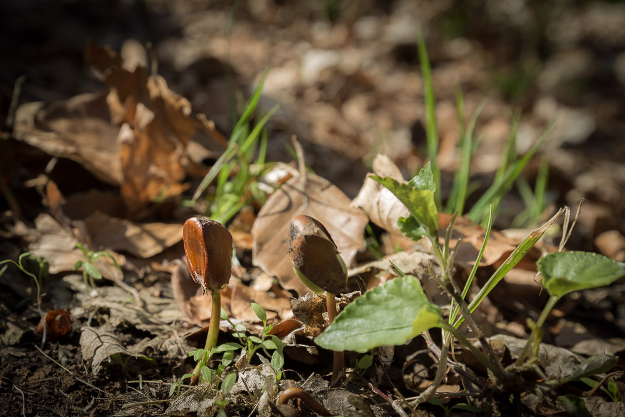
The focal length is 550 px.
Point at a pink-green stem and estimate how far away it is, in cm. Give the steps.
Location: (210, 334)
Edge pixels: (194, 382), (220, 291)
Apparent size = √((220 − 194)² + (382 − 291)²) = 95 px
True size ≈ 2.0 cm
Depth = focal length × true size / apparent size = 550 × 2.0 / 95 = 11.6 cm
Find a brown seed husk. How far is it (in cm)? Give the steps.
Location: (208, 252)
Edge pixels: (199, 217), (217, 290)
Apparent size = √((217 − 199)² + (290 − 217)²) = 75 px
True size ≈ 1.5 cm
Depth = focal length × true size / apparent size = 550 × 1.5 / 75 = 11.0 cm
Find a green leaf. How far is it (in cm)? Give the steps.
Location: (382, 317)
Edge pixels: (316, 342), (427, 301)
Apparent size = √((427 − 316)² + (342 − 301)²) = 118 px
True size ≈ 2.1 cm
Depth = focal length × true size / apparent size = 550 × 2.1 / 118 = 9.8 cm
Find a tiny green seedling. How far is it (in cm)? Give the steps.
Location: (319, 267)
Edge pixels: (302, 214), (342, 371)
Apparent size = √((342 − 302)² + (371 − 214)²) = 162 px
True size ≈ 3.1 cm
Depth = focal length × true size / apparent size = 550 × 3.1 / 162 = 10.5 cm
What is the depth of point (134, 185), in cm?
16.6
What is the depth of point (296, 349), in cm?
12.6
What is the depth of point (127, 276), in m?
0.151
